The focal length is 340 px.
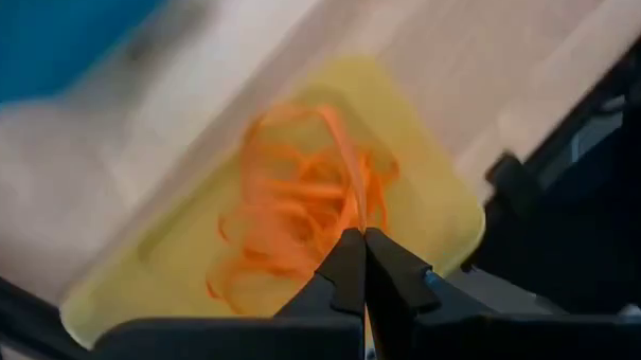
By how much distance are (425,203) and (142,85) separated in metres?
0.204

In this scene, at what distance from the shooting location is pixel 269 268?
23.8 cm

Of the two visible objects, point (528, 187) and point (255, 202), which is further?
point (528, 187)

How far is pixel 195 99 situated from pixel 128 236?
0.099 m

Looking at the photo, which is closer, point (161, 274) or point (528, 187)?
point (161, 274)

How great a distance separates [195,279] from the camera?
0.235 meters

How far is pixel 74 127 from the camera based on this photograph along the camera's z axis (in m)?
0.201

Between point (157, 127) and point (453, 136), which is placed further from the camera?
point (453, 136)

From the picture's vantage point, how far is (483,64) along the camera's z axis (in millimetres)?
238

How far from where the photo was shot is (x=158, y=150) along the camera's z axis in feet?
0.698

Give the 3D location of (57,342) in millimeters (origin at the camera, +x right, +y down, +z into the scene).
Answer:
(-158, 98, 205)

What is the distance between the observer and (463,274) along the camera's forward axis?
277mm

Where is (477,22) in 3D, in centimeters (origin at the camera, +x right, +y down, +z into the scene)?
(10.6, -10.7, 23.1)

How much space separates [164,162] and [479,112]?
21.8 cm

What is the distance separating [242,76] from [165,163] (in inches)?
2.83

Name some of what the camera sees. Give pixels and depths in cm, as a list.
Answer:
- yellow basket (430,183): 25.2 cm

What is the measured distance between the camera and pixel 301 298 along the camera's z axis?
62mm

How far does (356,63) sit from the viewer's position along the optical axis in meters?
0.222
